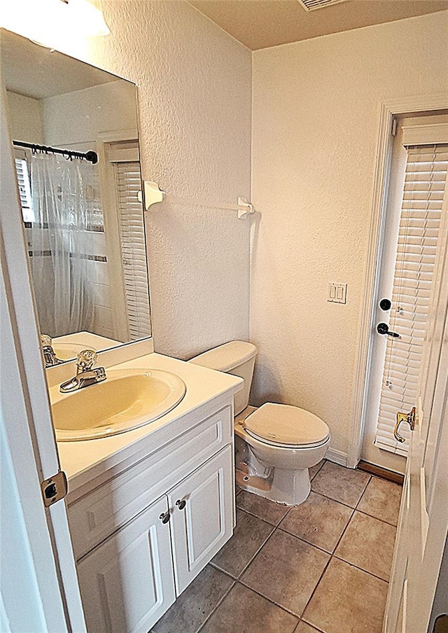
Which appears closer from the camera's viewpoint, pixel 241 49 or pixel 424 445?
pixel 424 445

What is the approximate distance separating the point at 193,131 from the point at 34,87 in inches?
29.6

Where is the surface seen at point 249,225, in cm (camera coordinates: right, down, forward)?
(15, -55, 230)

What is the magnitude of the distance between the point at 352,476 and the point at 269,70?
2.31 m

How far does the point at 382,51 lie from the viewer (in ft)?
5.74

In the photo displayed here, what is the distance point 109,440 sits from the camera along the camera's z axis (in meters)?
1.06

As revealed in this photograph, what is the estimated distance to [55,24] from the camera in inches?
47.0

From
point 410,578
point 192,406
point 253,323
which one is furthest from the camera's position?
point 253,323

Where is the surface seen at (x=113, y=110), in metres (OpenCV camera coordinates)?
(-0.42, -0.78, 1.44)

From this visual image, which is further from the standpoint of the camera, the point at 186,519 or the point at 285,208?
the point at 285,208

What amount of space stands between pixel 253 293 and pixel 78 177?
4.24 feet

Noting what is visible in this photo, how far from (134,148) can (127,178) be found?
0.40 feet

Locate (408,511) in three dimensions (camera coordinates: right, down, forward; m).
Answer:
(0.47, 0.50, 0.97)

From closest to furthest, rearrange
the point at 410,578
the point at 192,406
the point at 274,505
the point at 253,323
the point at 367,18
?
the point at 410,578 < the point at 192,406 < the point at 367,18 < the point at 274,505 < the point at 253,323

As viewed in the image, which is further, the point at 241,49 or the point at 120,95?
the point at 241,49

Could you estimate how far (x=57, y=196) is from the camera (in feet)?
4.34

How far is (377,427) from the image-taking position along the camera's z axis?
2184 mm

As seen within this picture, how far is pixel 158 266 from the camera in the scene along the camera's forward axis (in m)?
1.73

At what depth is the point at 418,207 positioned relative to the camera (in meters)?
1.84

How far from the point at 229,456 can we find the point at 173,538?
36cm

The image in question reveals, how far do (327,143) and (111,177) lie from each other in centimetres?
114

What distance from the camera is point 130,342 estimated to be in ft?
5.38

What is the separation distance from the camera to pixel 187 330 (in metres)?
1.94
